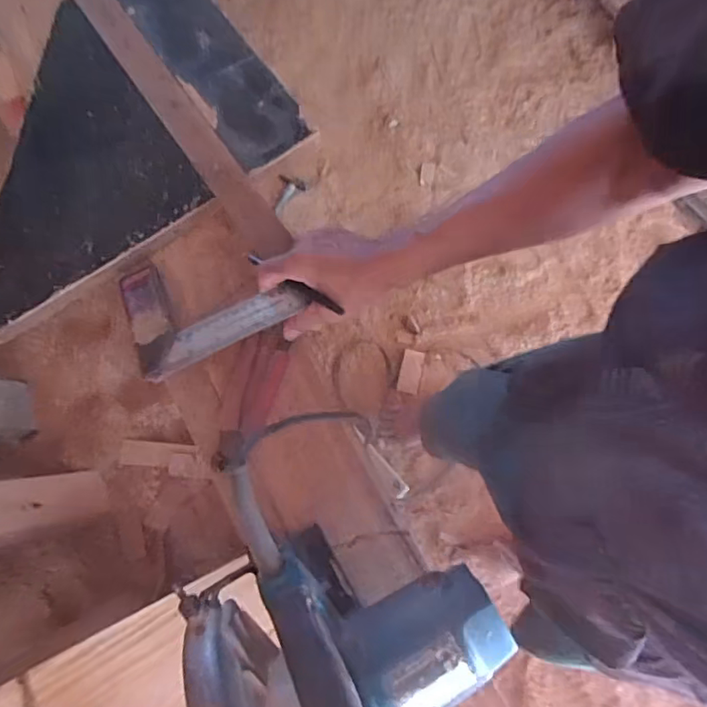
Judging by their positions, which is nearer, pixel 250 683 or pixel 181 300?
pixel 250 683

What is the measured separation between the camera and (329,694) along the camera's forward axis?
1.126 feet

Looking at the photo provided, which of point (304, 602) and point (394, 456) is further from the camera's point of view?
point (394, 456)

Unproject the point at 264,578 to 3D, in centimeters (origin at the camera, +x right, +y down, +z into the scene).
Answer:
(-6.1, 15.4, 37.6)

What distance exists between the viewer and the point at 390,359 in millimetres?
1294

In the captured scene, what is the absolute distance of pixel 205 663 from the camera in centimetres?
39.1

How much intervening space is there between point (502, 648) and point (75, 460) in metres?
0.99

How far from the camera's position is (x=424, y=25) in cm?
144.8

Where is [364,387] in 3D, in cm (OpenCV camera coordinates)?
(2.6, 7.8, 127.7)

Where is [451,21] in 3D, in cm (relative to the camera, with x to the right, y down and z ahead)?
(27.7, -93.8, 145.5)

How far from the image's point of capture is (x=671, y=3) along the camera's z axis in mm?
272

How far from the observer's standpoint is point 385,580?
520 millimetres

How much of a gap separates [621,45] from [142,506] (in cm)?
111.3

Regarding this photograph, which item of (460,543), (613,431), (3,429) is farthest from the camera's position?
(460,543)

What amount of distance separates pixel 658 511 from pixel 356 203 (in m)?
1.19

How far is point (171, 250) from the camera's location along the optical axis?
569 mm

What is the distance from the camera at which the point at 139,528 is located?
1099mm

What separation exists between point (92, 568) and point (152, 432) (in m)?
0.28

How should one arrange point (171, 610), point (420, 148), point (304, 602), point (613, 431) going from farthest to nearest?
point (420, 148) → point (171, 610) → point (304, 602) → point (613, 431)

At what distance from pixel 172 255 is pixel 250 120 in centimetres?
17.2

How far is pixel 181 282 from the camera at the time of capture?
0.57 m

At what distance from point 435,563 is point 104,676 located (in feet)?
2.29
